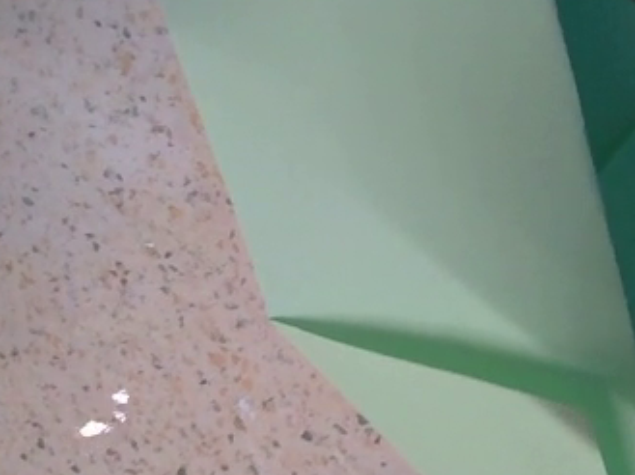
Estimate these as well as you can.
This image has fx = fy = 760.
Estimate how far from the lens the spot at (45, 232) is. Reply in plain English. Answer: The spot at (45, 232) is at a depth of 8.7 inches.
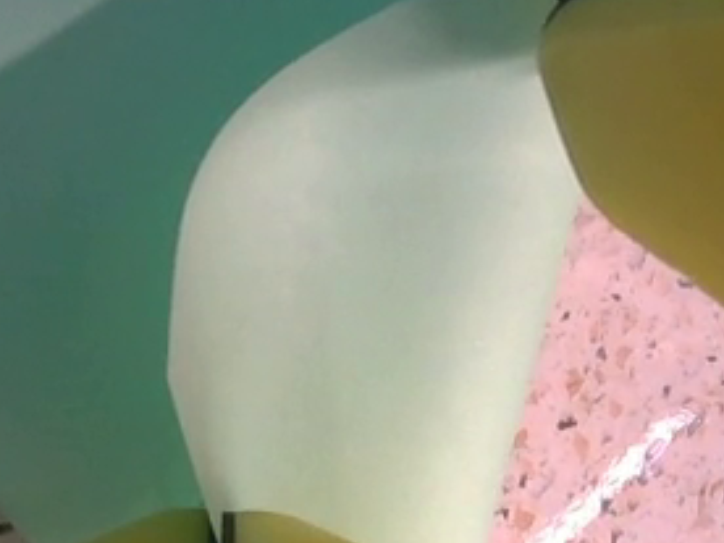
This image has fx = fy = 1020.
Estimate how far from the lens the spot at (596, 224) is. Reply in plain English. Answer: The spot at (596, 224) is at a depth of 5.1 inches.
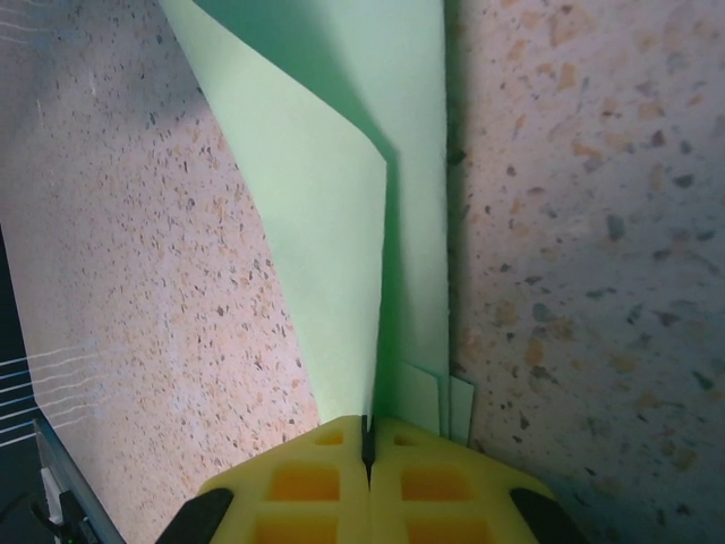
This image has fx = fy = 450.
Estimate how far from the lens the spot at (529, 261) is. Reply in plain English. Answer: The spot at (529, 261) is at a depth of 2.6 inches.
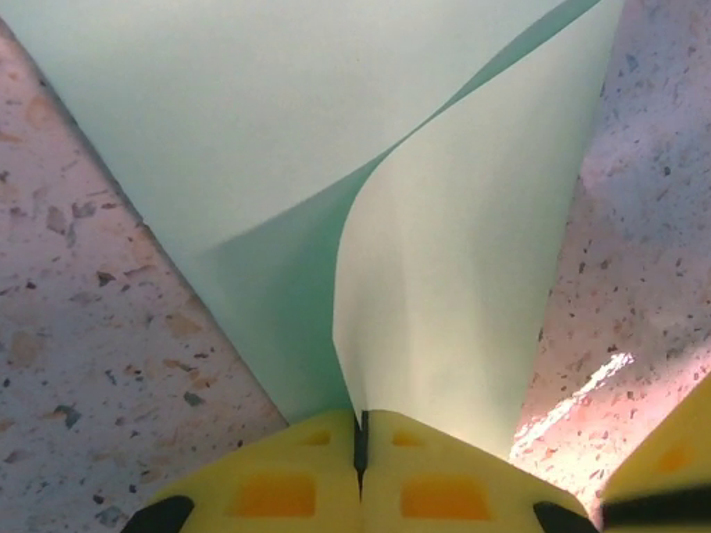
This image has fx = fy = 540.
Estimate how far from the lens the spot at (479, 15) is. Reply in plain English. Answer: The spot at (479, 15) is at a depth of 3.6 inches.
